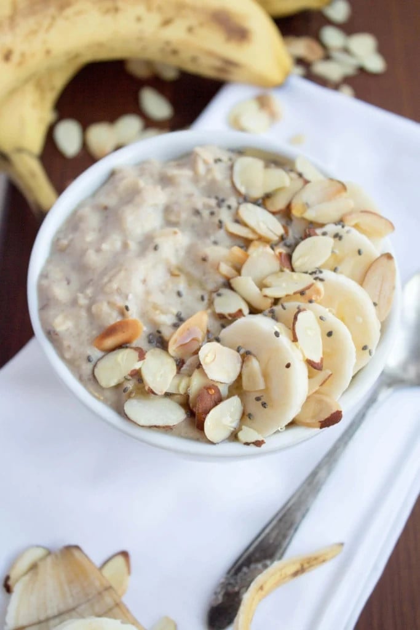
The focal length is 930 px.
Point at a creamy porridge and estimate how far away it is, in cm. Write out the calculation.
Position in the image: (219, 293)
Endpoints: (41, 300), (391, 285)
Size in the image = √((391 − 41)² + (300 − 285)²) = 350 px
Actual size ≈ 11.7 cm
Distance from the camera = focal length × actual size / size in the image = 930 × 11.7 / 350 = 31.1 cm
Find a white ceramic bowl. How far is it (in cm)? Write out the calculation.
Position in the image: (98, 408)
Endpoints: (90, 168), (282, 448)
Size in the image = √((282 − 90)² + (448 − 168)²) = 340 px
Actual size ≈ 11.6 cm
Distance from the camera = focal length × actual size / size in the image = 930 × 11.6 / 340 = 31.7 cm
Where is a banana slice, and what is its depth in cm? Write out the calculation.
Position in the image: (272, 370)
Endpoints: (256, 315), (283, 426)
Size in the image = √((283 − 256)² + (426 − 315)²) = 114 px
Actual size ≈ 3.6 cm
Distance from the camera = focal length × actual size / size in the image = 930 × 3.6 / 114 = 29.4 cm
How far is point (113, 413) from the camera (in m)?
0.301
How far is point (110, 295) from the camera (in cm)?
30.8
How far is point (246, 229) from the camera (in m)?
0.325
